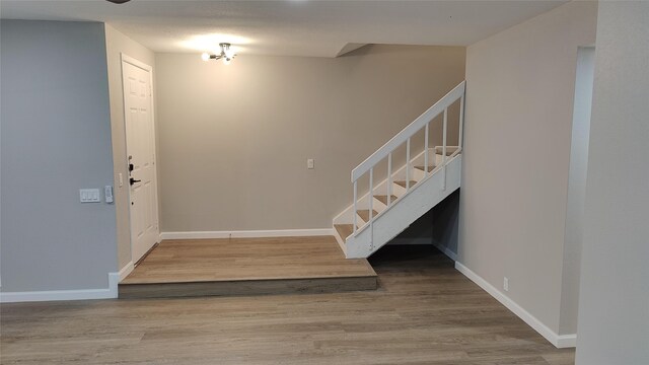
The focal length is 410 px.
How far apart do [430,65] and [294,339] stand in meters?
3.76

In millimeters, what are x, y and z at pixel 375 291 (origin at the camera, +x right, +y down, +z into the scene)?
(489, 1040, 3883)

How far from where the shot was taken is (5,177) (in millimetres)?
3492

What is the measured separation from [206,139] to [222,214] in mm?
970

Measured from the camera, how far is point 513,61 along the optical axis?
134 inches

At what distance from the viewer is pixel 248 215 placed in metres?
5.23

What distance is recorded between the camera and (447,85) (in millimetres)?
5223

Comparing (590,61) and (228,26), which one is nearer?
(590,61)

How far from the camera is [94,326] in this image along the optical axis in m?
3.15

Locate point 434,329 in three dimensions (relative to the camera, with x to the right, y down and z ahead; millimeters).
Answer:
(847, 1128, 3133)

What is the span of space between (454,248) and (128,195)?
3593 millimetres

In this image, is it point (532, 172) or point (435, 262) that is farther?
point (435, 262)

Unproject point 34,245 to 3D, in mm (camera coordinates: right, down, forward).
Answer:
(-2543, 557, 3574)

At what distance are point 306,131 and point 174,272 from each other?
231 cm

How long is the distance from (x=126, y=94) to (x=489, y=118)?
3.43 meters

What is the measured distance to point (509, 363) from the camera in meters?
2.66

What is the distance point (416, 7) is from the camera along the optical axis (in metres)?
2.89

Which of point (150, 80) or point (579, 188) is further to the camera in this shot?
point (150, 80)

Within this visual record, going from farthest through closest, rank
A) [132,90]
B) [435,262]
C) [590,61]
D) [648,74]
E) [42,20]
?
1. [435,262]
2. [132,90]
3. [42,20]
4. [590,61]
5. [648,74]

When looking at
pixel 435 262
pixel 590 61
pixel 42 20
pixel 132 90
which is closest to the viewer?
pixel 590 61

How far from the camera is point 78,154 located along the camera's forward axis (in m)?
3.53

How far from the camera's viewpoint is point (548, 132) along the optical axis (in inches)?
116

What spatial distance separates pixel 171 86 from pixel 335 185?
7.72ft
